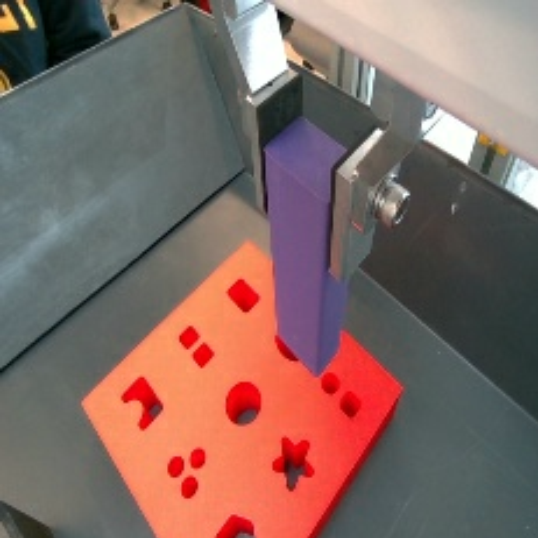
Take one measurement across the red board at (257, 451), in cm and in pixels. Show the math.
Real size: about 22.9 cm
Opposite edges: (144, 339), (324, 518)
Size in pixels = sqrt((324 - 144)^2 + (518 - 339)^2) = 254 px
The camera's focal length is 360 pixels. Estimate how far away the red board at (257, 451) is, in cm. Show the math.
Distance = focal length * real size / size in pixels = 360 * 22.9 / 254 = 32.5 cm
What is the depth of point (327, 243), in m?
0.133
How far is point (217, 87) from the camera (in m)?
0.571
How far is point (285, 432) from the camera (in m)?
0.339
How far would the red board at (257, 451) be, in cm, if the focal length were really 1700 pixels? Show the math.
Distance = focal length * real size / size in pixels = 1700 * 22.9 / 254 = 153.3 cm
